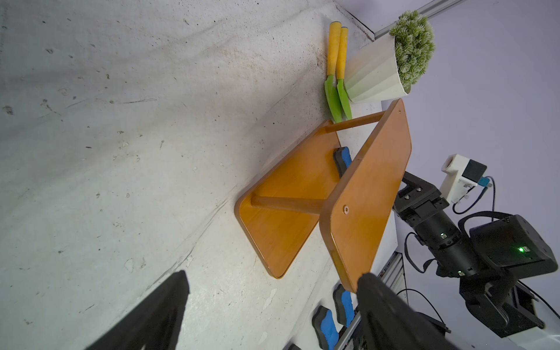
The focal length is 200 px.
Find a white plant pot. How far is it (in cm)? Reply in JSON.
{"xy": [373, 75], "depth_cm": 43.9}
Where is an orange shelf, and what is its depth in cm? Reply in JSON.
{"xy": [369, 194], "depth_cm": 21.6}
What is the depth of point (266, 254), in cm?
28.4
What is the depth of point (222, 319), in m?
0.244
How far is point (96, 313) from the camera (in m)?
0.168
